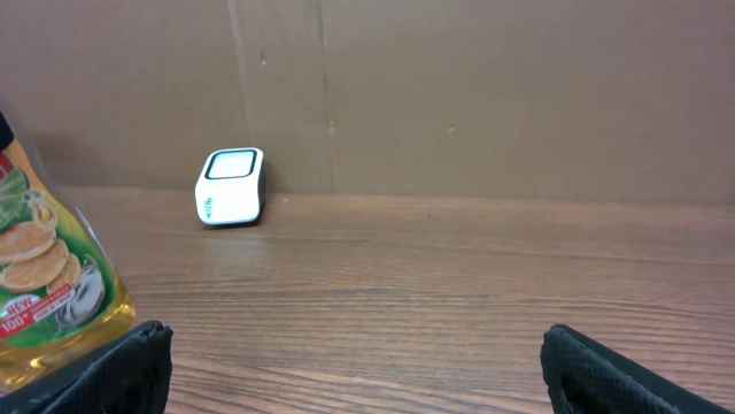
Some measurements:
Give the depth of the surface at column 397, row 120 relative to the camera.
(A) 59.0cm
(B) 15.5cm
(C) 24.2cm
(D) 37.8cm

A

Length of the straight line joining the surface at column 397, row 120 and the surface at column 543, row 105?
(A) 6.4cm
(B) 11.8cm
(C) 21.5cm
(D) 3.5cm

C

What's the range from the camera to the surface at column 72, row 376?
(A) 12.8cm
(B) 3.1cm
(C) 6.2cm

C

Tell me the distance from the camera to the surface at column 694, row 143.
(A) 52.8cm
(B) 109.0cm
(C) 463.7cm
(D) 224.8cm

A

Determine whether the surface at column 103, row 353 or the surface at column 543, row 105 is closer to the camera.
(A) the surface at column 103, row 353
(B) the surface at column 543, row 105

A

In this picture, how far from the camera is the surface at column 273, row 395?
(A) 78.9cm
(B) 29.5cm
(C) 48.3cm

B

